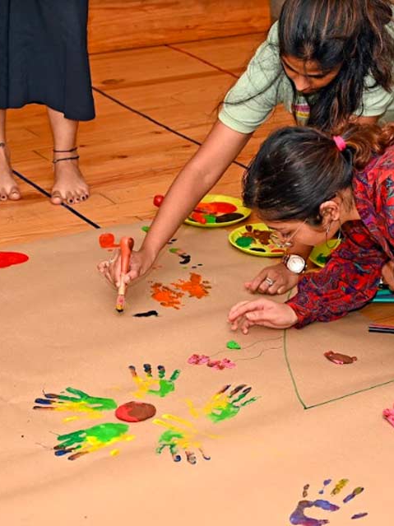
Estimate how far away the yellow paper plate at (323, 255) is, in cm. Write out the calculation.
Edges: (333, 239), (313, 268)
True size ≈ 7.2 cm
Size in pixels = sqrt((333 - 313)^2 + (268 - 239)^2) = 35 px
Focal length ≈ 1860 px
Depth = focal length * true size / size in pixels = 1860 * 7.2 / 35 = 382.6 cm
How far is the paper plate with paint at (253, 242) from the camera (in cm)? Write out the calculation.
Edges: (227, 239), (285, 249)
True size ≈ 12.2 cm
Size in pixels = sqrt((285 - 227)^2 + (249 - 239)^2) = 59 px
Depth = focal length * true size / size in pixels = 1860 * 12.2 / 59 = 384.6 cm
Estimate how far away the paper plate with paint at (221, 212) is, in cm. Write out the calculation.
Edges: (189, 214), (250, 214)
True size ≈ 13.2 cm
Size in pixels = 250 - 189 = 61 px
Depth = focal length * true size / size in pixels = 1860 * 13.2 / 61 = 402.5 cm
